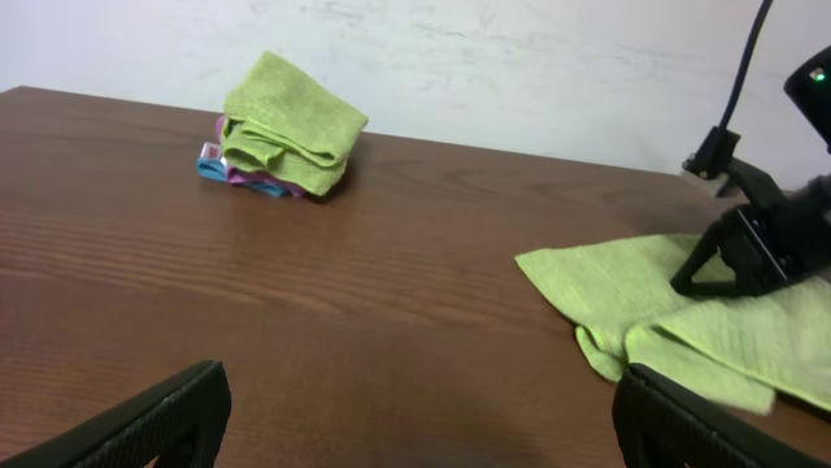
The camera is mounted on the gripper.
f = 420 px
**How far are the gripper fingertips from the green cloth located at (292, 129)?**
0.359 m

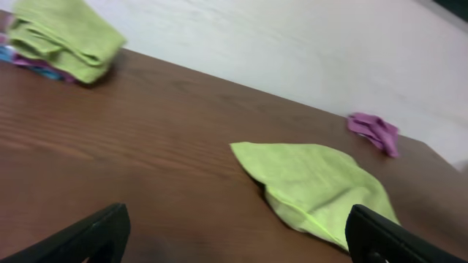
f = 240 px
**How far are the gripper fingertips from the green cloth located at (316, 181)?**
0.373 m

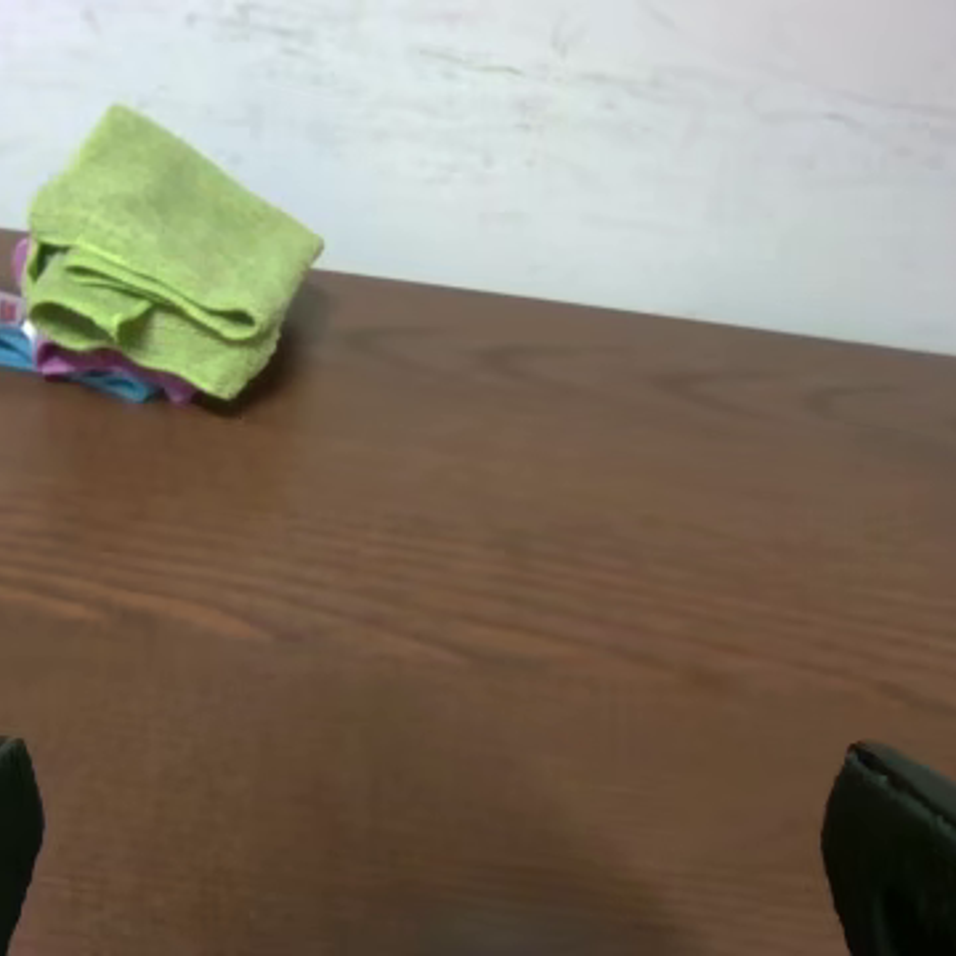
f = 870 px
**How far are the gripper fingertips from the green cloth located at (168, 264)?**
0.359 m

